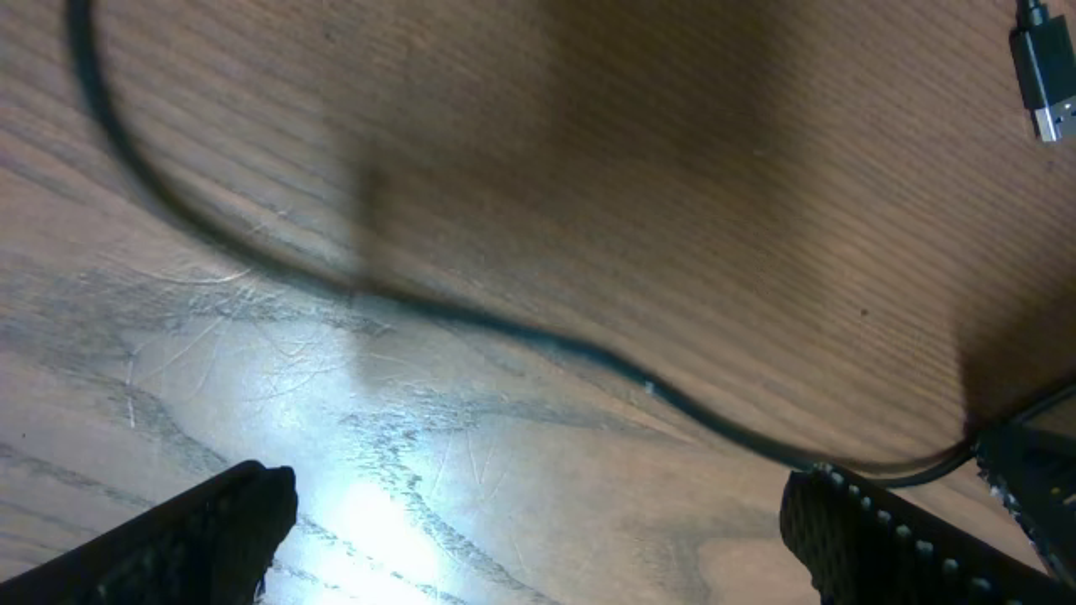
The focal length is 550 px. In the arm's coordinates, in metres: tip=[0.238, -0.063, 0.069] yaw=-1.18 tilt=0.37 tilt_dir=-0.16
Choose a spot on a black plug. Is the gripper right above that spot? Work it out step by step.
Black plug: pixel (1039, 42)
Spot straight below the gripper: (488, 372)
Offset right in the picture ≈ 0.186 m
Offset up in the picture ≈ 0.111 m
Picture right, in the arm's axes = (cos(yaw), sin(yaw)) = (cos(-1.18), sin(-1.18)) = (0.381, -0.925)
Picture up, in the arm's axes = (-sin(yaw), cos(yaw)) = (0.925, 0.381)
Move = offset right · picture right + offset up · picture up = 0.186 · (0.381, -0.925) + 0.111 · (0.925, 0.381) = (0.174, -0.130) m
New position = tip + move = (0.238, -0.063) + (0.174, -0.130) = (0.412, -0.193) m
Distance to move = √(0.174² + (-0.130)²) = 0.217 m
Lined up (within 0.02 m)? 0.217 ≥ 0.02, so no
